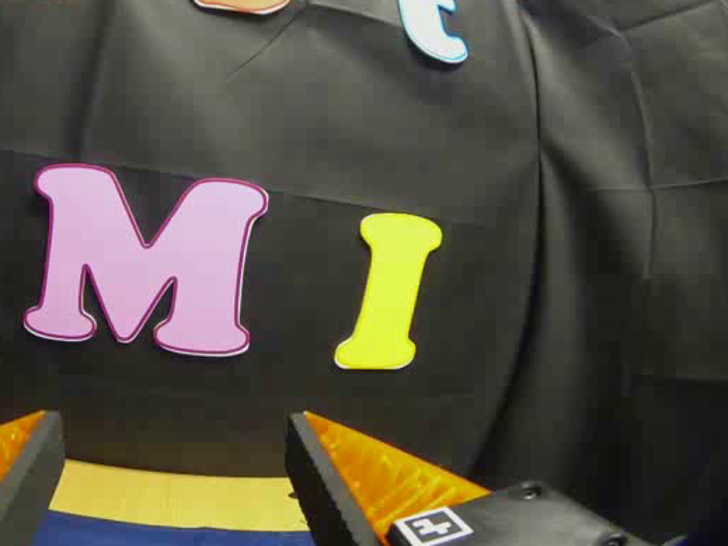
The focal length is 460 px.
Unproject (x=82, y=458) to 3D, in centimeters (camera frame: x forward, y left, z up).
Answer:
(60.8, 43.8, -39.0)

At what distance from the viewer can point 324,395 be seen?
0.750 metres

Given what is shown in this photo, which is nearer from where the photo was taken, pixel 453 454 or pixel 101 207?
pixel 101 207

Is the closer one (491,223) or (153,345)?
(153,345)

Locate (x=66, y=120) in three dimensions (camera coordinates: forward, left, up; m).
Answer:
(0.520, 0.428, 0.260)

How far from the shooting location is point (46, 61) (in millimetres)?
501

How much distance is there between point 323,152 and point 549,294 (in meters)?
0.593

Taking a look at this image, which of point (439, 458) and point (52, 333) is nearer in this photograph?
point (52, 333)

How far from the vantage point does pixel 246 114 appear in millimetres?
639

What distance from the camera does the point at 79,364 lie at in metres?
0.566

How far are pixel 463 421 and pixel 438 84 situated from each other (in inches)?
30.02

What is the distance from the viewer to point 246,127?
63.8 centimetres

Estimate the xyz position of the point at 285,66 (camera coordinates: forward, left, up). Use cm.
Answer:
(67.3, 10.8, 38.7)

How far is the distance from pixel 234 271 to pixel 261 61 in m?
0.397

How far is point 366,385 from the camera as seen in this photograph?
0.784 meters

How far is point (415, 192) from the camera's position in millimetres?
777

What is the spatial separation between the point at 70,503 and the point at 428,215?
0.795 meters

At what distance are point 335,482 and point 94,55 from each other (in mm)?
738

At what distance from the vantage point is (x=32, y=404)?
21.66 inches

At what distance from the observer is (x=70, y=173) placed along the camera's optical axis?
1.693ft

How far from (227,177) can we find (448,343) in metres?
0.530
